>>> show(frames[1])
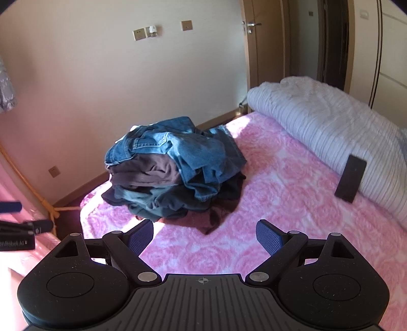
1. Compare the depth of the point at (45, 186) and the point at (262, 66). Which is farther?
the point at (262, 66)
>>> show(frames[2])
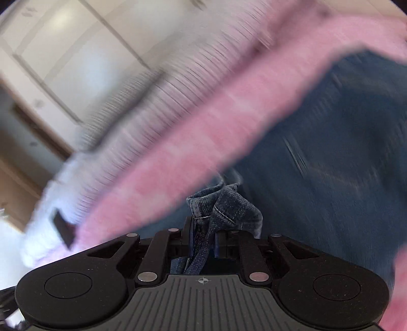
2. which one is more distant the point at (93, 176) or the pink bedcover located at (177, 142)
the point at (93, 176)
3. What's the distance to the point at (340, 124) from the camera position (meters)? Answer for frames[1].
around 0.56 m
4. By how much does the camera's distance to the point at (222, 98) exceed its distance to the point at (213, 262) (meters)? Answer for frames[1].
around 1.25 m
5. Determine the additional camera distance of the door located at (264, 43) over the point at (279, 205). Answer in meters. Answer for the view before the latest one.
around 0.90 m
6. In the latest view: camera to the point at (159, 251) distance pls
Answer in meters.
around 0.07 m
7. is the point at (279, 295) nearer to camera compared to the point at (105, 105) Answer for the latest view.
yes
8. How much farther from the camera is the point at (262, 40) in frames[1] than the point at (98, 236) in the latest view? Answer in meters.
0.93 m
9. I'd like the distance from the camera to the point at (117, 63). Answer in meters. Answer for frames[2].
around 1.54 m
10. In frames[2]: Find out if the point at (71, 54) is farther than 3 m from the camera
no
